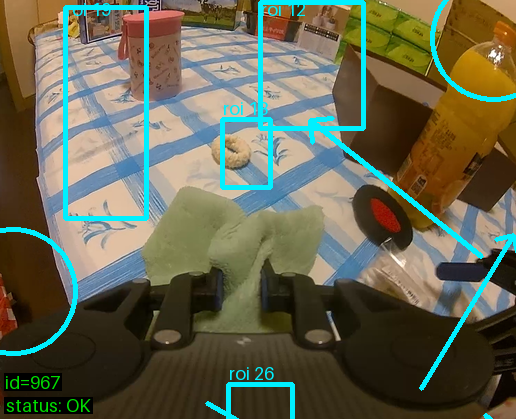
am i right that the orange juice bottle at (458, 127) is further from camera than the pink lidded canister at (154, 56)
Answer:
nope
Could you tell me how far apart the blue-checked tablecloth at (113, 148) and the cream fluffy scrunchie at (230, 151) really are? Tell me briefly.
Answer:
That's roughly 14.7 centimetres.
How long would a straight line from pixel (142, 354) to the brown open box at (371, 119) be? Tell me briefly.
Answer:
32.7 centimetres
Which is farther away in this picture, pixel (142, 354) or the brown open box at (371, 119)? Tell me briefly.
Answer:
The brown open box at (371, 119) is further.
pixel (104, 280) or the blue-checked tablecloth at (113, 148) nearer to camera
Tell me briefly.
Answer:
That would be pixel (104, 280).
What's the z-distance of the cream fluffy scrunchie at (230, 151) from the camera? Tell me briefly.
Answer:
30.2 centimetres, roughly.
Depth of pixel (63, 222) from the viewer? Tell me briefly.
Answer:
About 19.8 centimetres from the camera.
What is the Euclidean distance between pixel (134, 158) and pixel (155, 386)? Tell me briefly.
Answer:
It's about 27.5 centimetres.
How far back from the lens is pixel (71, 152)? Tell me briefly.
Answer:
25.6 centimetres from the camera.
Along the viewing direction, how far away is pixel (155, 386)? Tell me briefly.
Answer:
About 4.2 centimetres.
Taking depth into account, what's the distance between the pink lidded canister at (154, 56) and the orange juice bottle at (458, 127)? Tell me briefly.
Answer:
roughly 39.8 centimetres
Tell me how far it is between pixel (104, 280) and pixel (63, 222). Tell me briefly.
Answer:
roughly 8.1 centimetres
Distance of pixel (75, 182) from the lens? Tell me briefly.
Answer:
It's 23.0 centimetres away.
